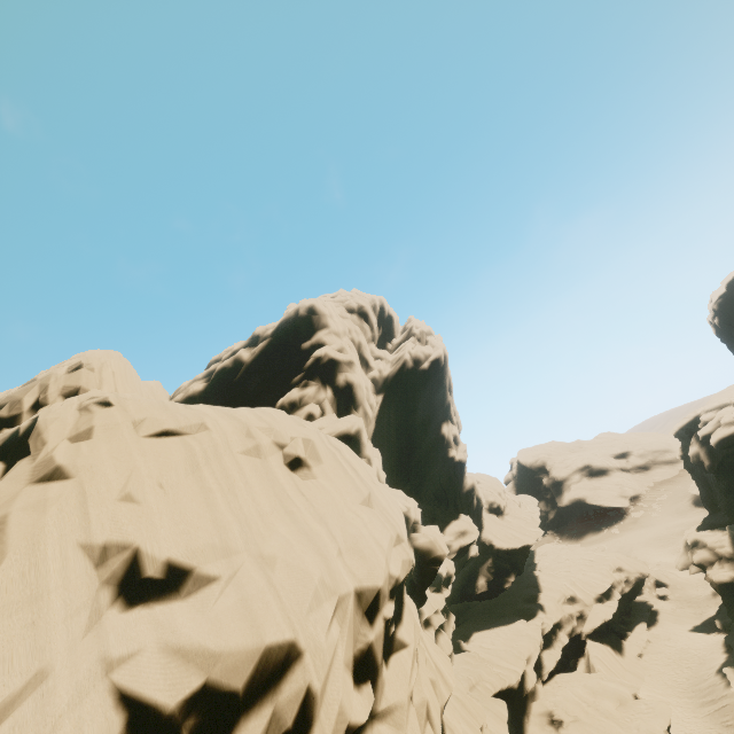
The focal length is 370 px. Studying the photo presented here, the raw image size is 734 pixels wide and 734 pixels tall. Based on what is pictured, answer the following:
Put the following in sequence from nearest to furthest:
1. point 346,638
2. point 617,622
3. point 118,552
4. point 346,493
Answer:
1. point 118,552
2. point 346,638
3. point 346,493
4. point 617,622

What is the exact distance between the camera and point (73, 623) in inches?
262

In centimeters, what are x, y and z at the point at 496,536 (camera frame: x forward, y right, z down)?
(4431, 1558, 2043)

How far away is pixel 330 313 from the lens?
1368 inches

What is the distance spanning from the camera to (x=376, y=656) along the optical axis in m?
9.25

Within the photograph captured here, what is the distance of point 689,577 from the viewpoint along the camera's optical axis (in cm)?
4897

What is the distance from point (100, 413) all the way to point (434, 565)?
18.0m

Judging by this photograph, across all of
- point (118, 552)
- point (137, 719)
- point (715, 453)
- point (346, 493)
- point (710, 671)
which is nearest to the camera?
point (137, 719)

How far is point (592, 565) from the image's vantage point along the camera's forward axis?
151 feet

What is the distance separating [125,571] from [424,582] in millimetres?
17194

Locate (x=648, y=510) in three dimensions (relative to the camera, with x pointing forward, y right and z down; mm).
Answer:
(74312, 57012, 29144)

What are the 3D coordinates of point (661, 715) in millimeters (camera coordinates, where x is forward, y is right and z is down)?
(24984, 20027, 23696)

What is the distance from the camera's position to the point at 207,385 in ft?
101

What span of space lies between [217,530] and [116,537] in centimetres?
212

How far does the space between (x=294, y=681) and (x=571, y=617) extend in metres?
45.1

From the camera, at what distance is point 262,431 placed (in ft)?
43.5

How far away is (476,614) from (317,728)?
44.5 m

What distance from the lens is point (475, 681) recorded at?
85.7 ft

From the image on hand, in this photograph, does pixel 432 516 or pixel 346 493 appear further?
pixel 432 516

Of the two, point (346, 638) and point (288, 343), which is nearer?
point (346, 638)

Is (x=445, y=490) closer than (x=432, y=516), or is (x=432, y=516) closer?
(x=432, y=516)

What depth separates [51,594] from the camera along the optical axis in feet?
21.6

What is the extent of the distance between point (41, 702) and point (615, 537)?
9049cm
